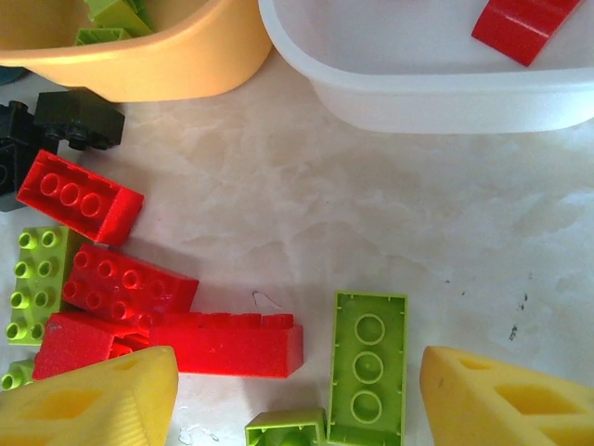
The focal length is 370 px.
Sorting the image centre and the white tub at (418,92) by x descending, which comes first, the object or the centre? Answer: the object
If the arm is centered on the red brick at (227,344) and needs to be centered on the upturned green brick at (369,362), does it move right or left in the camera view? Answer: right
Pulling a string tight with the red brick at (227,344) as the anchor and the upturned green brick at (369,362) as the far end, which way does it stretch in the image, left or right? Answer: right
